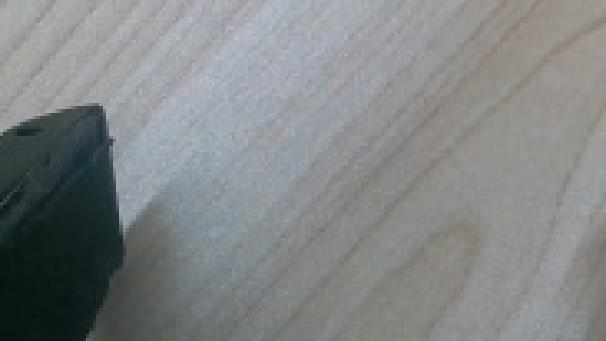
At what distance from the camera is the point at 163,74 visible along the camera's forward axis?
114mm

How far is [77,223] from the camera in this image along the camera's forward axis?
0.269 feet

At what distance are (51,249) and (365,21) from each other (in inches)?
2.46

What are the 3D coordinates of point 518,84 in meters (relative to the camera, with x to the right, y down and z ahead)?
(0.034, -0.013, 0.109)

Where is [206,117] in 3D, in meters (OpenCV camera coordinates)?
(-0.014, -0.008, 0.111)

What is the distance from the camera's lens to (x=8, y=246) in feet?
0.223

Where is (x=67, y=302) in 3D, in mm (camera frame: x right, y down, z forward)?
(-25, 14, 80)

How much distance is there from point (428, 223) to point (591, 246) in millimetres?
23

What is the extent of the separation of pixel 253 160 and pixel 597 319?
5.3 centimetres

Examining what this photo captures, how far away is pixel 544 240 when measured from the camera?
9.9 cm

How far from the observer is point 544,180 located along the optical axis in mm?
103

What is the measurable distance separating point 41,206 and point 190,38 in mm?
49

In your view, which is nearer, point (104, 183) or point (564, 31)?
point (104, 183)

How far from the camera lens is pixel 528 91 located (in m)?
0.109

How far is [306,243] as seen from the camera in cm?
10.1

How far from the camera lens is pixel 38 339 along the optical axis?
7.4 cm

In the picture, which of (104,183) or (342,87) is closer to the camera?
(104,183)

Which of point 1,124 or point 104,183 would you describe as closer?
point 104,183

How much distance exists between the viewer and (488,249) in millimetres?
99

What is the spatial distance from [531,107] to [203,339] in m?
0.059
